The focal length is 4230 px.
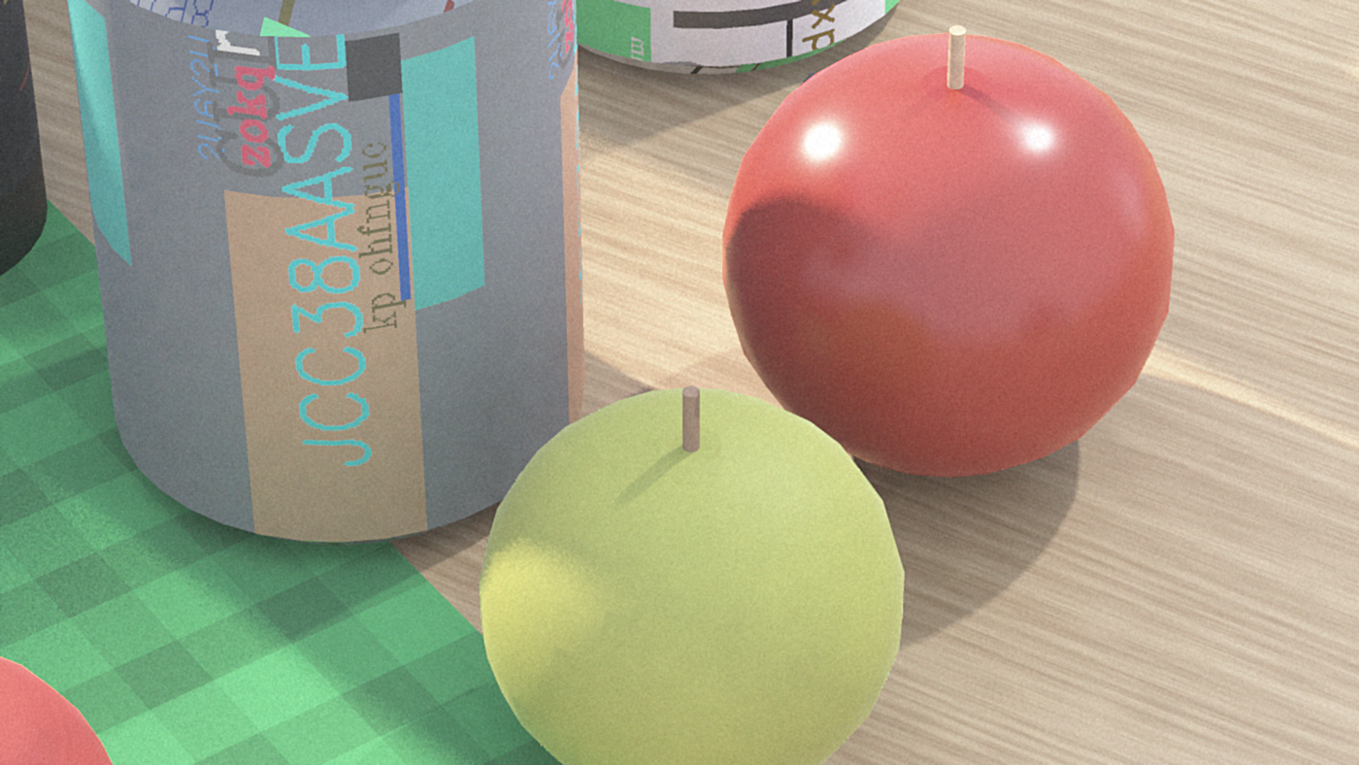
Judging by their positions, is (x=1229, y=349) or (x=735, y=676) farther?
(x=1229, y=349)

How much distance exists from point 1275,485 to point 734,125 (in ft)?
0.434

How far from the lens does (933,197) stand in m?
0.643

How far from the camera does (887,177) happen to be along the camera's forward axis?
646 millimetres

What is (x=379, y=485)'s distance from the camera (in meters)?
0.658

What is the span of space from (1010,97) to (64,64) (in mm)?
206

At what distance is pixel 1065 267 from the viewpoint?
64.5 cm

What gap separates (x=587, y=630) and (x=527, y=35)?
0.092 metres

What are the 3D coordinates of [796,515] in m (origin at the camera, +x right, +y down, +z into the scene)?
(0.017, 0.019, 0.597)

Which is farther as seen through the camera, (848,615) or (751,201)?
(751,201)

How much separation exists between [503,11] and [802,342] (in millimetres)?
75

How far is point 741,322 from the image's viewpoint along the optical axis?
0.669 metres

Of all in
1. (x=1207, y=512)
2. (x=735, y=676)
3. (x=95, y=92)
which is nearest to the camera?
(x=735, y=676)

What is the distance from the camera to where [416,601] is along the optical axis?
66.3 centimetres

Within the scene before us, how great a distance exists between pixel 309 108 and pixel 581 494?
0.228 feet

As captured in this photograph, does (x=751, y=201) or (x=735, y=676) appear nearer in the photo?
(x=735, y=676)

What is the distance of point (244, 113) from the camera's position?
0.614 meters

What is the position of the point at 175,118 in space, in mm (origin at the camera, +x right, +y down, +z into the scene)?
(-74, -39, 620)

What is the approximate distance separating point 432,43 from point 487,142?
2.3 cm

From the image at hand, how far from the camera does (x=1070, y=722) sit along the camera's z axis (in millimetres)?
641

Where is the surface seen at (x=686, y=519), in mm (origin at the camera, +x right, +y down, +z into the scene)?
(1, 19, 593)

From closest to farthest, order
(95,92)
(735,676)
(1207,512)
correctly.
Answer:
(735,676) < (95,92) < (1207,512)

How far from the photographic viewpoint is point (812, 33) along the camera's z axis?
76.7cm
